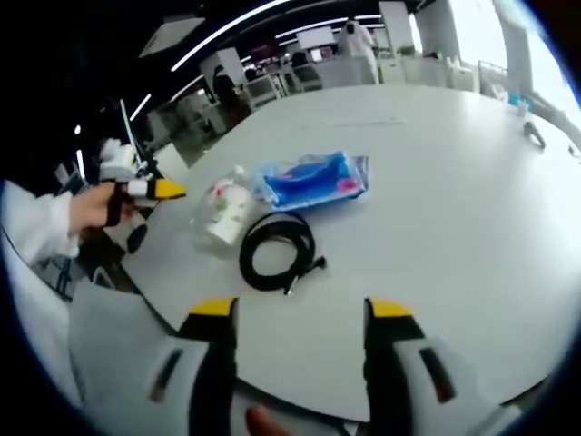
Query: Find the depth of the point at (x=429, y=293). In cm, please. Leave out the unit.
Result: 15.0
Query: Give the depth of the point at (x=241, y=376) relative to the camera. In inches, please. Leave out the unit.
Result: 5.8
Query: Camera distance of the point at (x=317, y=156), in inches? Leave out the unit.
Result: 14.0
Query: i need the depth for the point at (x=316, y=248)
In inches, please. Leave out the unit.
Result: 9.3
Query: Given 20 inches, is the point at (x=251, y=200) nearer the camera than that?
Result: yep
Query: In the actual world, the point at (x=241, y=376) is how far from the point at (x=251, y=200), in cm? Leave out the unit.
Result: 25.1
